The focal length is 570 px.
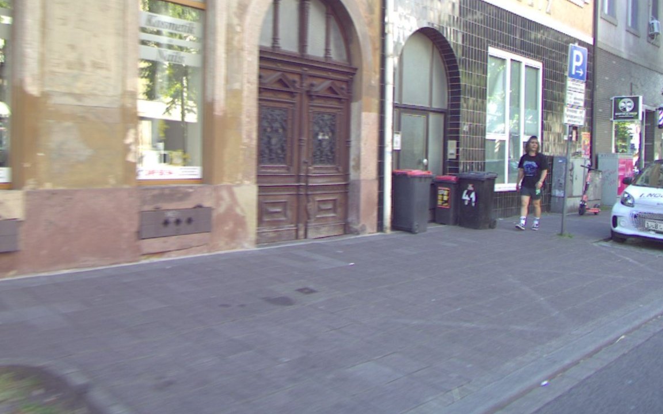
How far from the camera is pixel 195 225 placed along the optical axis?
22.9 feet

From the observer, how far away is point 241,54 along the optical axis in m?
7.40

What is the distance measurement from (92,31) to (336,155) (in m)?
4.64

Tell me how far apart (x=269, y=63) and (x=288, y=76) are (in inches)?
13.9

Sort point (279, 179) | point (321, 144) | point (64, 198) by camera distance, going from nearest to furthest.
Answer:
point (64, 198) < point (279, 179) < point (321, 144)

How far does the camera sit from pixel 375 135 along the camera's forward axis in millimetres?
9773

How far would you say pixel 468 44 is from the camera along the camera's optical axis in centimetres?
1189

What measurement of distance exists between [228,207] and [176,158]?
1.42m

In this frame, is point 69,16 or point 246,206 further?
point 246,206

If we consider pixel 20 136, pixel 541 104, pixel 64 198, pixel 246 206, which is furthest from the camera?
pixel 541 104

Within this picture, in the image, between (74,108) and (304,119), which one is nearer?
(74,108)

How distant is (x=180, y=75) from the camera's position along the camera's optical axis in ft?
26.6

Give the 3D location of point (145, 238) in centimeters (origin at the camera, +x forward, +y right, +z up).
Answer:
(647, -216, -37)

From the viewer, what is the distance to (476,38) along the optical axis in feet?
39.5

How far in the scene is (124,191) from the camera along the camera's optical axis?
622cm

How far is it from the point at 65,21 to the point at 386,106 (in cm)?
568

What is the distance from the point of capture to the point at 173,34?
8162mm

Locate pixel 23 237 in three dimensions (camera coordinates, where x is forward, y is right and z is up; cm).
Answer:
(539, -307, -31)

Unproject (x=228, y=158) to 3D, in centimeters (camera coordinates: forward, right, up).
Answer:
(737, -135, 61)

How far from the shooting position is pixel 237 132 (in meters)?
7.46

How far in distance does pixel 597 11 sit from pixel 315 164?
12163 millimetres

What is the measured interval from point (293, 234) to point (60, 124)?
4.03m

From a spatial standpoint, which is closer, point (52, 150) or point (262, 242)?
point (52, 150)
